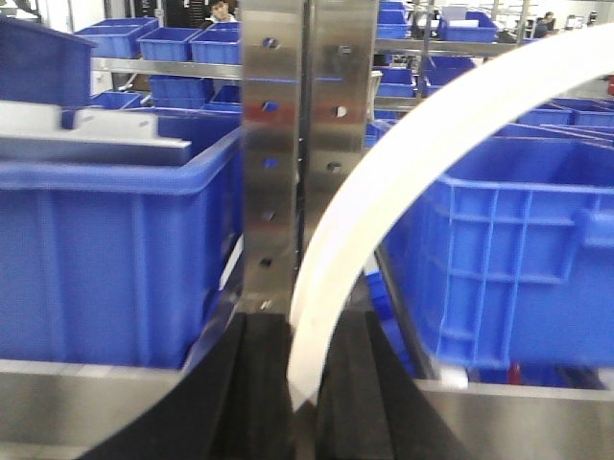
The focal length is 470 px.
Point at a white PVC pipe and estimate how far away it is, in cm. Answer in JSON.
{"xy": [402, 163], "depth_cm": 9.0}
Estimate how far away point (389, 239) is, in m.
0.587
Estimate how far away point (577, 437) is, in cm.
35.2
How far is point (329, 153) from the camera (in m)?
0.430
